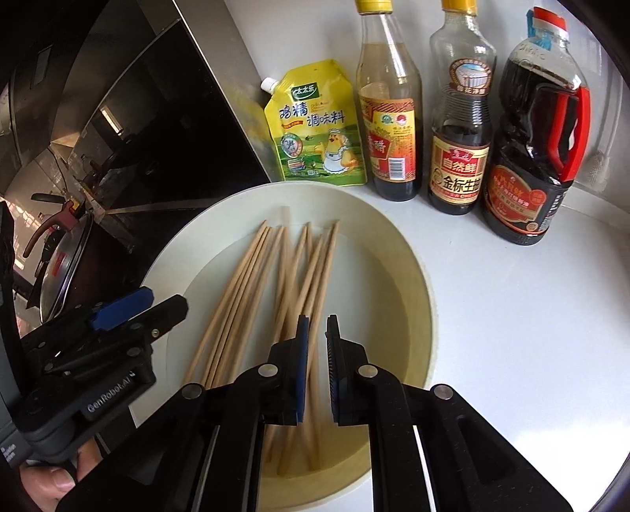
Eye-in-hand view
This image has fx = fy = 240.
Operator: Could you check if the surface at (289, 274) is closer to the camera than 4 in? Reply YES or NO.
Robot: NO.
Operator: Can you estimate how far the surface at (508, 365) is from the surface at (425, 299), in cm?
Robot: Approx. 12.7 cm.
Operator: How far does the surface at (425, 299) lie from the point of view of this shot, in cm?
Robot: Approx. 14.4 cm.
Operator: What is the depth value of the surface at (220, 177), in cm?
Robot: Approx. 33.0 cm.
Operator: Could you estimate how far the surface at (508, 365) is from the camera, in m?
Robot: Approx. 0.157 m.
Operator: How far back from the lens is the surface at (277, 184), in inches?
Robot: Approx. 9.1 in.
